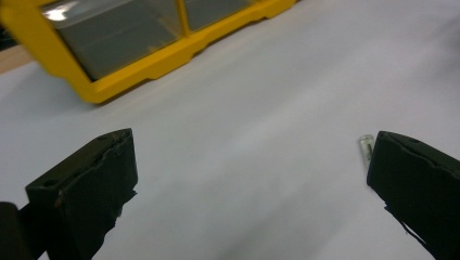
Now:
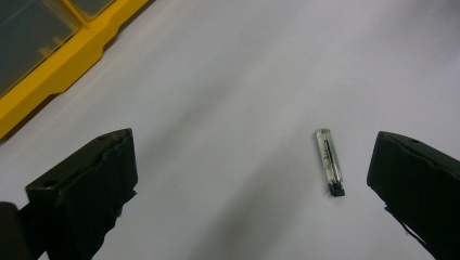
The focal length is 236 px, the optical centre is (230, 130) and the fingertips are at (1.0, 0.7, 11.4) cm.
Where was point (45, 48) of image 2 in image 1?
[152, 46]
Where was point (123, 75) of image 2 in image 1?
[203, 75]
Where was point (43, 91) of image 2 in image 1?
[142, 75]
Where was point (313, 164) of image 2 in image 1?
[356, 164]
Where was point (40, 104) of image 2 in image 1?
[138, 83]
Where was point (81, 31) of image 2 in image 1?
[182, 39]
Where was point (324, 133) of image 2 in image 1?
[368, 139]
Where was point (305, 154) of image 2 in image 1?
[350, 155]
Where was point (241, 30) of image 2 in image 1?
[302, 60]
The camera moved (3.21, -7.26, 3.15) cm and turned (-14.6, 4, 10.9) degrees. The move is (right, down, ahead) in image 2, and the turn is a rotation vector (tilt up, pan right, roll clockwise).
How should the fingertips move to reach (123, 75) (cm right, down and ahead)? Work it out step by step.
In image 1: (203, 75)
Lens distortion: small
Without the rotation = (203, 75) rotated by (14.6, -4, -10.9) degrees = (165, 14)
Shift in y = 14 - 75 = -61 px
Pixels from centre = 14 - 130 = -116 px
Depth = (focal length · move down - pixels from centre · move ahead) / shift = (236 · (-7.26) - (-116) · 3.15) / (-61) = (-1713.36 - (-365.4)) / (-61) = -1347.96 / (-61) = 22.1 cm
Right of the camera = (x - centre x) · depth / focal length = (123 - 230) · 22.1 / 236 = -10.0 cm
Down from the camera = (y - centre y) · depth / focal length = (75 - 130) · 22.1 / 236 = -5.2 cm
From the fingertips = (right, down, depth) - fingertips = (-10.0, -5.2, 22.1) - (1.0, 0.7, 11.4) = (-11.0, -5.9, 10.7) cm
Between the fingers? no
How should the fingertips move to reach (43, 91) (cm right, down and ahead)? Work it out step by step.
In image 1: (142, 75)
Lens distortion: small
Without the rotation = (142, 75) rotated by (14.6, -4, -10.9) degrees = (97, 26)
Shift in y = 26 - 91 = -65 px
Pixels from centre = 26 - 130 = -104 px
Depth = (focal length · move down - pixels from centre · move ahead) / shift = (236 · (-7.26) - (-104) · 3.15) / (-65) = (-1713.36 - (-327.6)) / (-65) = -1385.76 / (-65) = 21.3 cm
Right of the camera = (x - centre x) · depth / focal length = (43 - 230) · 21.3 / 236 = -16.9 cm
Down from the camera = (y - centre y) · depth / focal length = (91 - 130) · 21.3 / 236 = -3.5 cm
From the fingertips = (right, down, depth) - fingertips = (-16.9, -3.5, 21.3) - (1.0, 0.7, 11.4) = (-17.9, -4.2, 9.9) cm
Between the fingers? no
